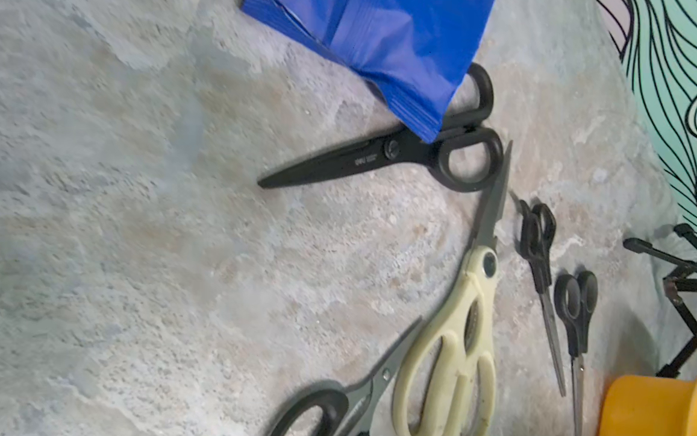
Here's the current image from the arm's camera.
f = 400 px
Operator: Say the depth of pixel 365,426. Round it.
Robot: Pixel 365,426 is at a depth of 8 in.
Operator: Tell me the distance between the camera and pixel 606,394. Round it.
Robot: Measured from the camera, pixel 606,394 is 16 in away.
Operator: distance camera pixel 663,306
Round it.
Robot: The distance between the lens and pixel 663,306 is 20 in.
Operator: For this image, is the camera closer to pixel 264,178 or not, when compared with pixel 85,113? Yes or no?
Robot: no
